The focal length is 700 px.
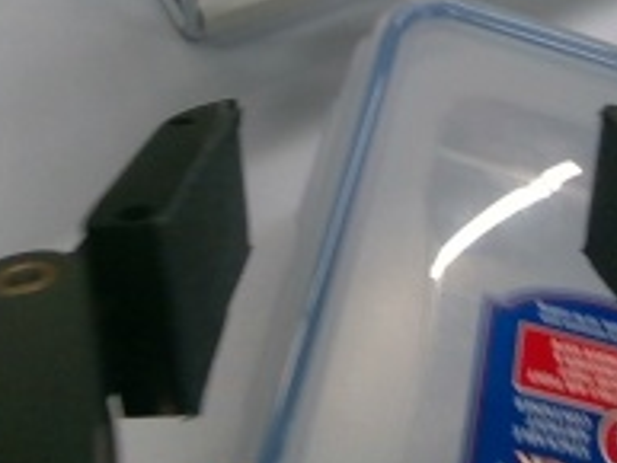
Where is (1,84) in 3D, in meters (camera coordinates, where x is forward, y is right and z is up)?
(0.225, -0.096, 0.047)

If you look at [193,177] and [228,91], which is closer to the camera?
[193,177]

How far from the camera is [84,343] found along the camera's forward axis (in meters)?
0.069

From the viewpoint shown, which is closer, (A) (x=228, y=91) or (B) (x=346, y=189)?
(B) (x=346, y=189)

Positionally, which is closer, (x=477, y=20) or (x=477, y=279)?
(x=477, y=279)

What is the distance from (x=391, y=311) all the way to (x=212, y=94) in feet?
0.403

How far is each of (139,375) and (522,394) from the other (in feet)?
0.257

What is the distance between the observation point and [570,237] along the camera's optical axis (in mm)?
145

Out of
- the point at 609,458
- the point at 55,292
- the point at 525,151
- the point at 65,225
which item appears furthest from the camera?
the point at 65,225

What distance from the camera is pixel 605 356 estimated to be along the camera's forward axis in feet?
0.447

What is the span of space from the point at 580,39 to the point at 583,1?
11.7 cm

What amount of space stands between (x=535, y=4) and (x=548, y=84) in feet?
0.393

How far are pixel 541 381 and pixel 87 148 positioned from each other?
0.500 ft

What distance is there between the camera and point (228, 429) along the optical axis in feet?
0.636

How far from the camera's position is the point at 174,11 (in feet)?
0.778

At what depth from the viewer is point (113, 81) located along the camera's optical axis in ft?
0.752

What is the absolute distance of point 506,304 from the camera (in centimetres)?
13.9

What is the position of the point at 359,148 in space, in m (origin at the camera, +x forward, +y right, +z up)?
(0.150, 0.011, 0.018)

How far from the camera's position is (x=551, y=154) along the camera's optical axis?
15.3cm

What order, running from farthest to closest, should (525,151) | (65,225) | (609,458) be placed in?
(65,225)
(525,151)
(609,458)

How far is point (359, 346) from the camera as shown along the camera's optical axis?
0.134 meters

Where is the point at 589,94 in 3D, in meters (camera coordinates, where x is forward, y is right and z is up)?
(0.161, 0.069, 0.033)

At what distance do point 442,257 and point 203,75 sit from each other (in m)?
0.126
